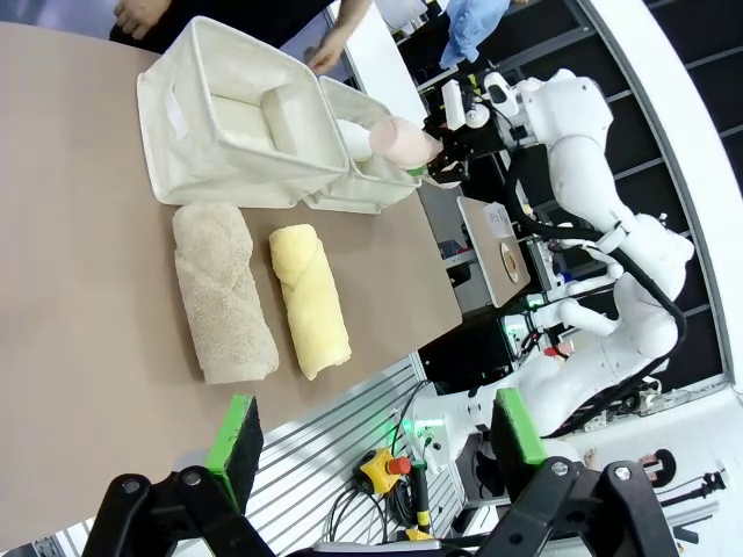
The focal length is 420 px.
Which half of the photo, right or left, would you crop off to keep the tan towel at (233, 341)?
Right.
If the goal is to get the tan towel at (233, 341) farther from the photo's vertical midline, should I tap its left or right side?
Right.
